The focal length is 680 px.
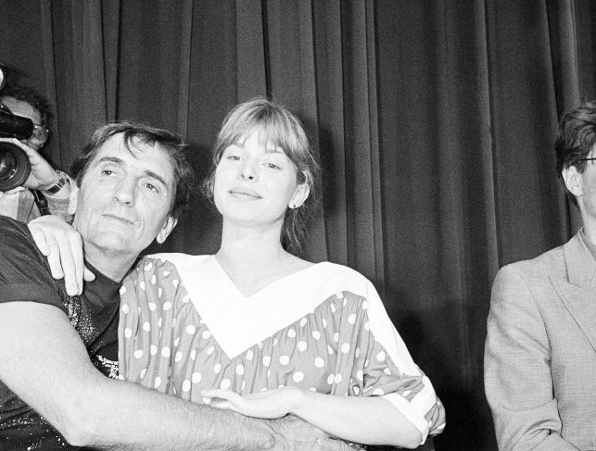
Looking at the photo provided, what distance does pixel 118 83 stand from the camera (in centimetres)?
212

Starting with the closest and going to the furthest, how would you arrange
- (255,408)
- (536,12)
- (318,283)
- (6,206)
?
(255,408) < (318,283) < (6,206) < (536,12)

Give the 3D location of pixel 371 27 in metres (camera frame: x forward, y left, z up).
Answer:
(2.25, -0.25, 0.67)

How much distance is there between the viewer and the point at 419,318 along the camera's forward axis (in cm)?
221

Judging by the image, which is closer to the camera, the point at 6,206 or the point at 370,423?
the point at 370,423

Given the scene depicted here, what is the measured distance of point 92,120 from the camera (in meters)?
2.03

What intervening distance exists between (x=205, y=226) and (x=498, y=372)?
3.26ft

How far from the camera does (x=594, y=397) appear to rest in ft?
5.09

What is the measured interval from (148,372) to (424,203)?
1186 millimetres

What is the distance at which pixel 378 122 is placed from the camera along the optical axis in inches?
89.8

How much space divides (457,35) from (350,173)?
640mm

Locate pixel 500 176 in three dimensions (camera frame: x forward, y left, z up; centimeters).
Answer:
(233, -71, 17)

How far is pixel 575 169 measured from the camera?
1.83 metres

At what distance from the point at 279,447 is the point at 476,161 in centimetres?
140

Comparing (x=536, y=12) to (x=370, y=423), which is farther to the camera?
(x=536, y=12)

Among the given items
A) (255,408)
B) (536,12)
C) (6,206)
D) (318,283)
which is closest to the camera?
(255,408)

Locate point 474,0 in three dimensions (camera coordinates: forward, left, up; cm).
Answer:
(233, -62, 79)

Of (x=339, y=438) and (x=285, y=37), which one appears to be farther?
(x=285, y=37)

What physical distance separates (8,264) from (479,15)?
1.78 meters

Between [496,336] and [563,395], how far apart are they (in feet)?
0.66

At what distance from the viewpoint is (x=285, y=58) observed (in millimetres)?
2159

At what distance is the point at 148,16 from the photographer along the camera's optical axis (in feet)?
7.06

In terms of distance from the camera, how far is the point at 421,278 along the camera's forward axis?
223cm
